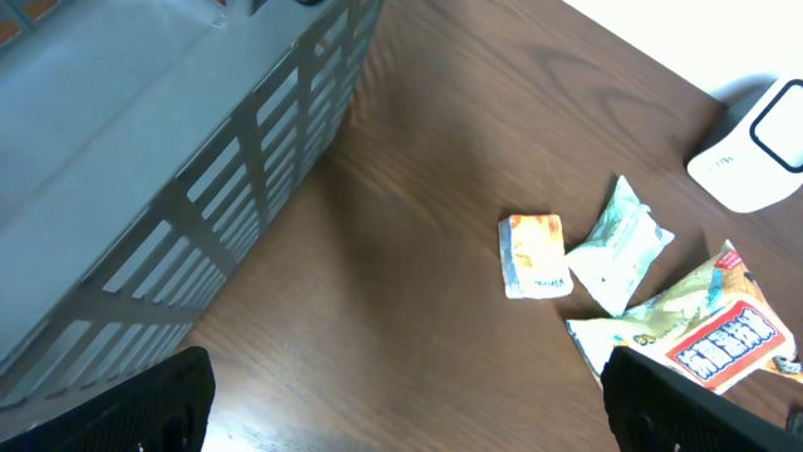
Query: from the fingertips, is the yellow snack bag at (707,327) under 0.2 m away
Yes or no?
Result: no
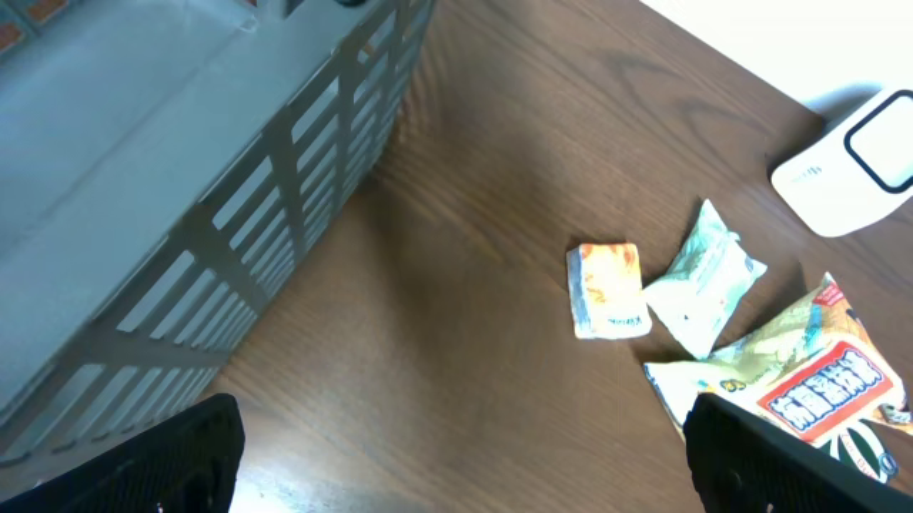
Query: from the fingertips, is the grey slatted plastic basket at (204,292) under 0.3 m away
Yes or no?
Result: yes
